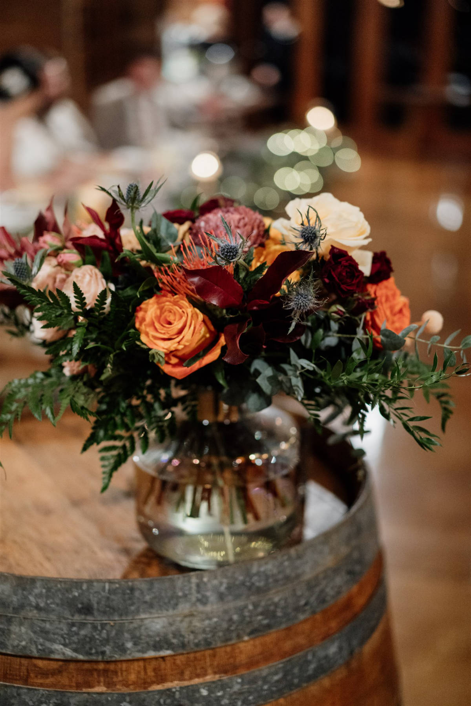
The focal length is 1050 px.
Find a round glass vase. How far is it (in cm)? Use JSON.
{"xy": [221, 486], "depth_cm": 98.5}
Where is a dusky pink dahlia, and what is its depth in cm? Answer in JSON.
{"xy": [236, 223], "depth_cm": 93.6}
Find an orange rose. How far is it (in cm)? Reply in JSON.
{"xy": [177, 332], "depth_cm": 87.6}
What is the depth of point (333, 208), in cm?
92.2
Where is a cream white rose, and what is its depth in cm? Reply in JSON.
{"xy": [334, 223], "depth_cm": 91.3}
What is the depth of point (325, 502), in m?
1.12
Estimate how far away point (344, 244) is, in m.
0.92
